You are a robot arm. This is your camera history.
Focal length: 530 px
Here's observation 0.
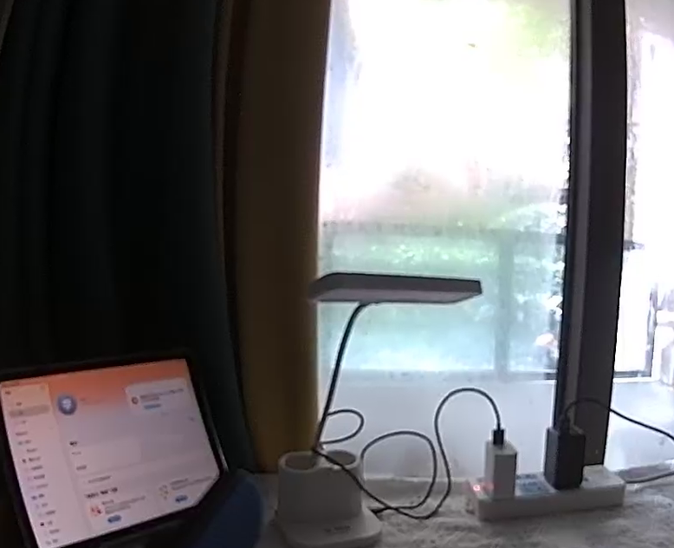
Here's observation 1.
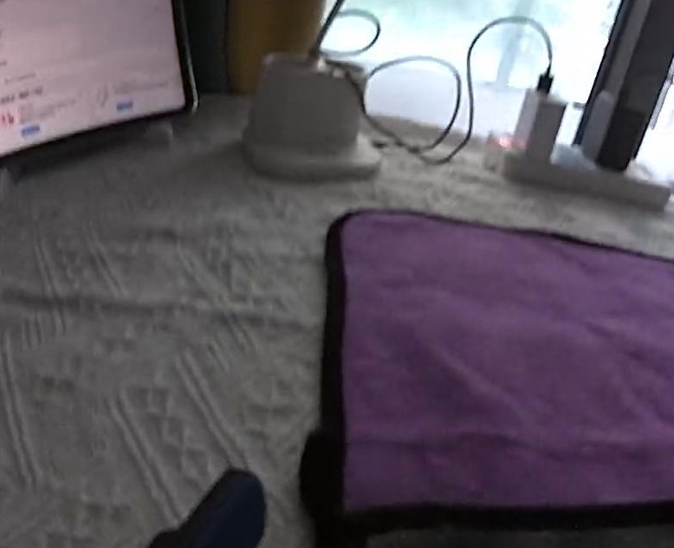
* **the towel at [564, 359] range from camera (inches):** 9.3
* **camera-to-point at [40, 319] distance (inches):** 8.9
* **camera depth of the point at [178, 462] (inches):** 6.8
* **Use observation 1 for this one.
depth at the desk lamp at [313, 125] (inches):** 16.2
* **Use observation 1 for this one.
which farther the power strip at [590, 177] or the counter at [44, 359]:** power strip
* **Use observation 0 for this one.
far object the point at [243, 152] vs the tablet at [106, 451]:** point at [243, 152]
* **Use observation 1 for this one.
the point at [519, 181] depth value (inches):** 17.8
